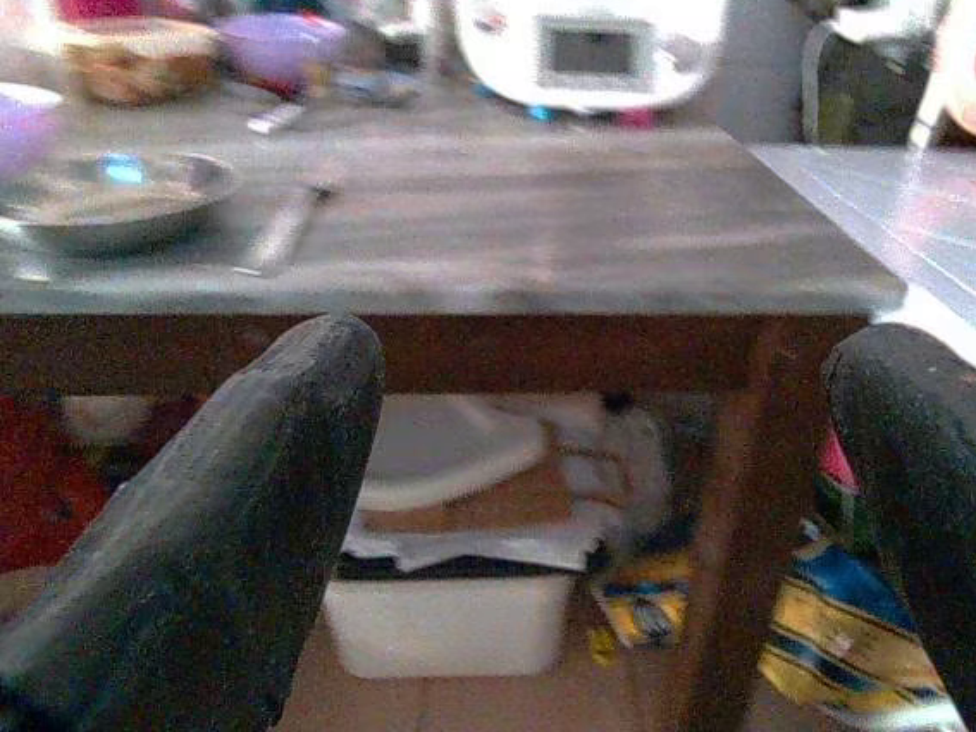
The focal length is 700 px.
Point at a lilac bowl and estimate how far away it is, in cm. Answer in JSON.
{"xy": [272, 47], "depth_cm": 75.8}
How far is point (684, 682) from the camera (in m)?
0.634
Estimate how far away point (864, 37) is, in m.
0.739
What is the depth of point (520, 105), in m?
0.770
